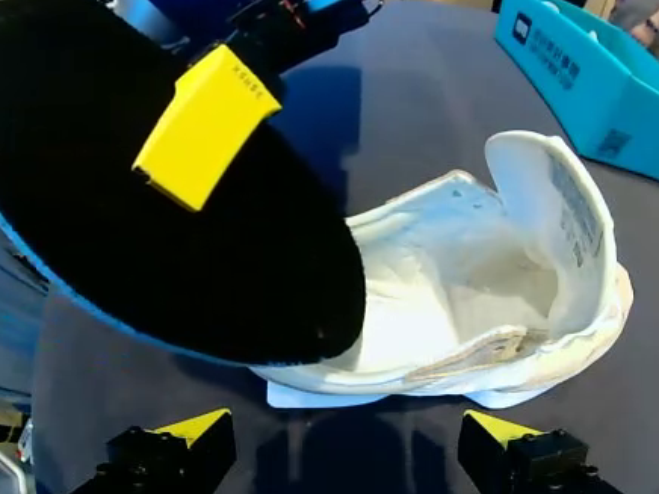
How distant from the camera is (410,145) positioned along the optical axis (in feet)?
1.006

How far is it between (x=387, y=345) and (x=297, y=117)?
277 mm

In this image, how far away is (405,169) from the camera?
0.950 feet

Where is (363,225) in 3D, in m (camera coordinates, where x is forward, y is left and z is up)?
(0.156, -0.017, 0.011)

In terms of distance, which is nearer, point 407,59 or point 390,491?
point 390,491

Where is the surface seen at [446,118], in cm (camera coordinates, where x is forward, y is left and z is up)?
(33.0, -13.0, 15.3)

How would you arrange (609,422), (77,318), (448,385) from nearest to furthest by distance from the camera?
(448,385)
(609,422)
(77,318)

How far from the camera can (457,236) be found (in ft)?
0.483

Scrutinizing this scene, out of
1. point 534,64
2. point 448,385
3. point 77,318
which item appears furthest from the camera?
point 534,64

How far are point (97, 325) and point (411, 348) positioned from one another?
0.277 m

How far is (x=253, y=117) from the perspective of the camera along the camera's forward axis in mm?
78

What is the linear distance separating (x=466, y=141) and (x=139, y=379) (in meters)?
0.385

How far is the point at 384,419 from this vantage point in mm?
184

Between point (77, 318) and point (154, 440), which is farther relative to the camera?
point (77, 318)

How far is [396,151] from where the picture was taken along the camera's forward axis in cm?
30.3

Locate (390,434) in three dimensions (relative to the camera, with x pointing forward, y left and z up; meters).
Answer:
(0.179, -0.040, -0.121)

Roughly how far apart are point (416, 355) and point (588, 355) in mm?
119

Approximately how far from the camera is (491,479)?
69 mm

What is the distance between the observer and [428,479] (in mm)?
160

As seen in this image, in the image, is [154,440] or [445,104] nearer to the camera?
[154,440]

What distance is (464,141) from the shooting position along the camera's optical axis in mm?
309

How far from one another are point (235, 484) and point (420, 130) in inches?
14.35

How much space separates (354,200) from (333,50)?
0.318 meters
